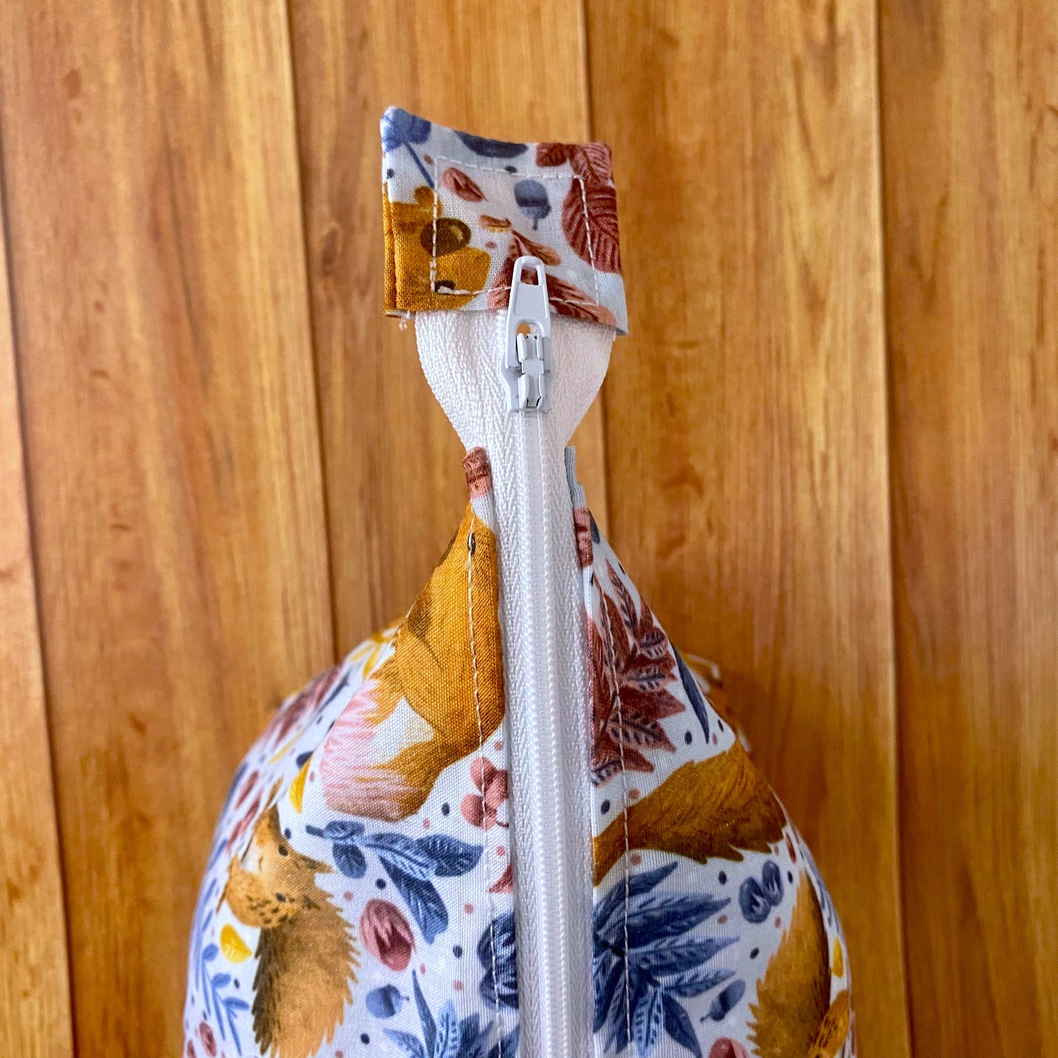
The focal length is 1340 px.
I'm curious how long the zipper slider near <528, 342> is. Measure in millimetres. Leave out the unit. 26
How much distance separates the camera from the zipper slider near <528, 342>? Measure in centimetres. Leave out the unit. 22
